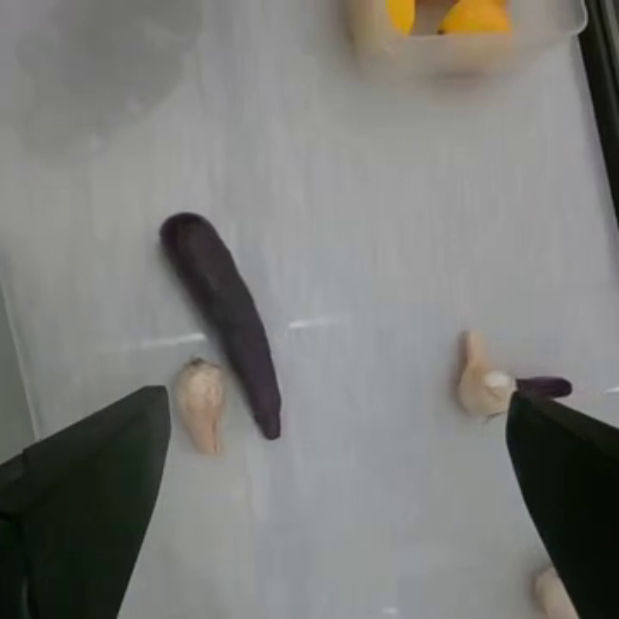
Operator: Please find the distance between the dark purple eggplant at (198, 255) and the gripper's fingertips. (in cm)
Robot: 27.3 cm
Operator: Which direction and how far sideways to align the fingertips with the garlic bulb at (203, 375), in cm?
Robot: left 6.7 cm
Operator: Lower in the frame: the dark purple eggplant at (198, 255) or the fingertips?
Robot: the fingertips
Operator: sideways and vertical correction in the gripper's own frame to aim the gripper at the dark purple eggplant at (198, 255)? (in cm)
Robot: left 7.2 cm, down 3.7 cm
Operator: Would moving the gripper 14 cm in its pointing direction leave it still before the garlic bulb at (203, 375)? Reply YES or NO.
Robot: YES
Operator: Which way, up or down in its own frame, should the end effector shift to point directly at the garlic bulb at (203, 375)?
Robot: down
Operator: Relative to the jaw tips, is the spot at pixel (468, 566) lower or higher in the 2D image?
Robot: lower
